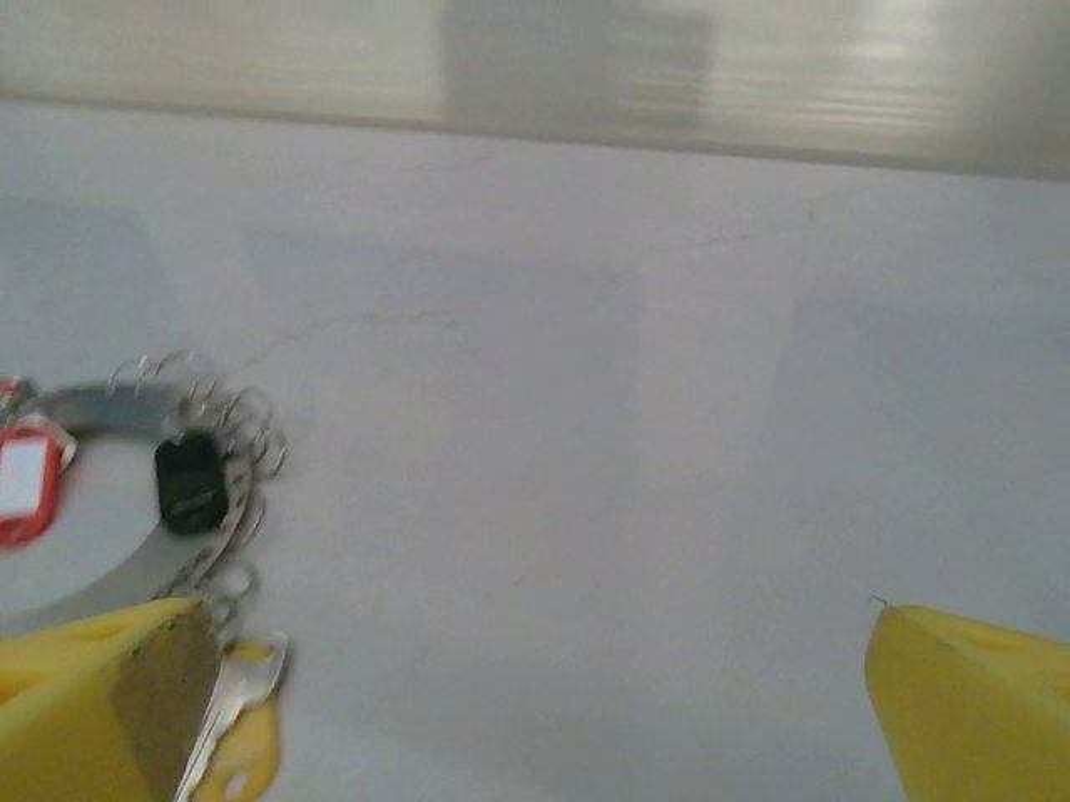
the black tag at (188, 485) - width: 2.3cm
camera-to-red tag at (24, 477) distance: 24.1cm
